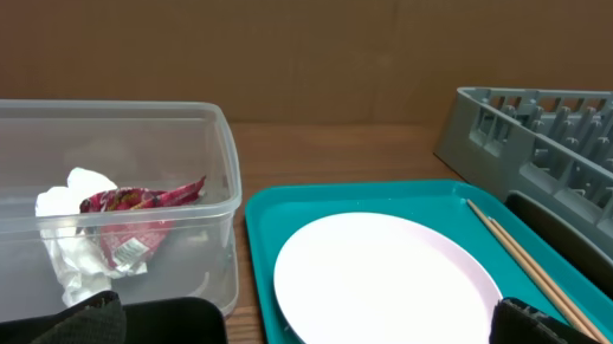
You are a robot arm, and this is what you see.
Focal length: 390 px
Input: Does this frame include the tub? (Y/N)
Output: Y.
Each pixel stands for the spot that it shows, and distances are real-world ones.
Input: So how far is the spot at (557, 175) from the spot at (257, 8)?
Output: 0.430 meters or so.
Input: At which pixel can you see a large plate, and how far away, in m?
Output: (386, 294), 0.319 meters
